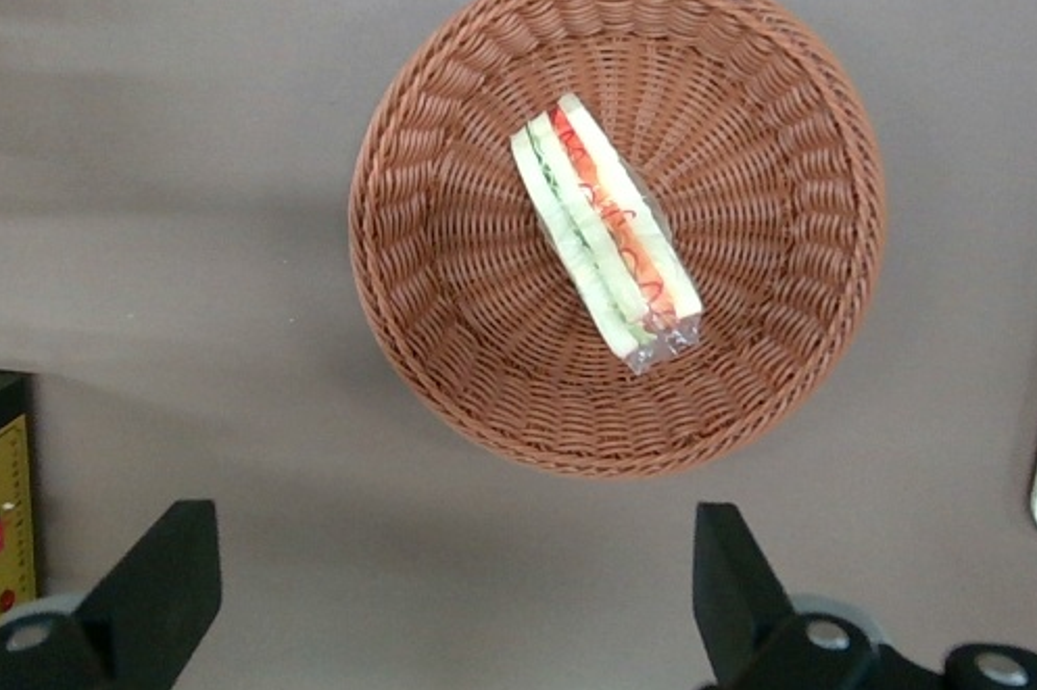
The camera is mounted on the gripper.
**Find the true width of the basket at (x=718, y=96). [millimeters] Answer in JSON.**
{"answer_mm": 292}

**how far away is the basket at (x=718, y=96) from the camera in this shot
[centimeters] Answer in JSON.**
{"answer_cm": 46.8}

